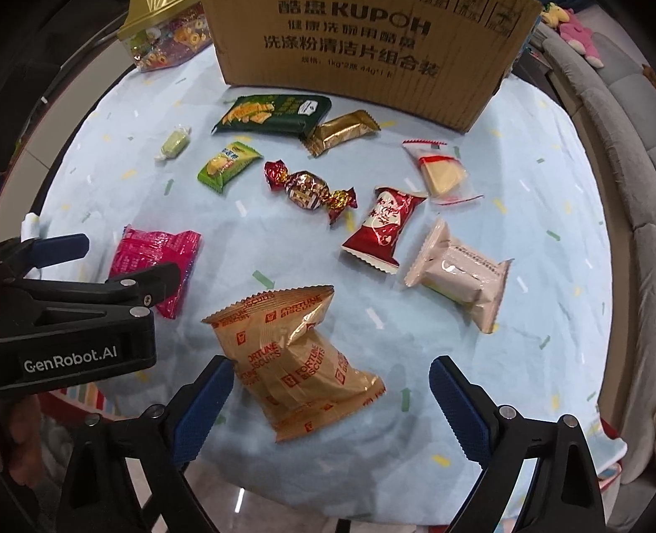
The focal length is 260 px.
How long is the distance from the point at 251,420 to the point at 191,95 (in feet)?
0.972

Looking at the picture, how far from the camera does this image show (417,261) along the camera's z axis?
13.9 centimetres

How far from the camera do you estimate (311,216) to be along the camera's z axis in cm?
15.9

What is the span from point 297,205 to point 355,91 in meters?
0.118

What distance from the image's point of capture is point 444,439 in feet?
0.399

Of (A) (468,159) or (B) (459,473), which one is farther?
(A) (468,159)

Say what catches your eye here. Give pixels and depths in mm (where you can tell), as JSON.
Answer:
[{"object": "cardboard box", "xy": [362, 50]}, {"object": "table", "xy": [537, 196], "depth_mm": 171}, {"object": "tan biscuit bag", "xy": [295, 359], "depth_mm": 101}]

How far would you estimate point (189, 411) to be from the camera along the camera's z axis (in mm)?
64

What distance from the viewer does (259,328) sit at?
0.108m

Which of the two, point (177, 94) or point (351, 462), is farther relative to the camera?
point (177, 94)

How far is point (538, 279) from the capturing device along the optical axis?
150 millimetres

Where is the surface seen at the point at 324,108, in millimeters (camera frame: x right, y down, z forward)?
(-4, -125, 175)

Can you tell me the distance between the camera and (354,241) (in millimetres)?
143

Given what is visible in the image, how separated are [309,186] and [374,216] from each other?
42 mm

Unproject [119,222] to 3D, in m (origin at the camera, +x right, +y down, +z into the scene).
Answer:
(-0.173, -0.040, 0.160)

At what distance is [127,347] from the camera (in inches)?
2.61

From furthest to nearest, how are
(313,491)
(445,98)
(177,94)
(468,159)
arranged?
1. (177,94)
2. (468,159)
3. (445,98)
4. (313,491)

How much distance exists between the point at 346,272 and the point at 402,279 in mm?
34
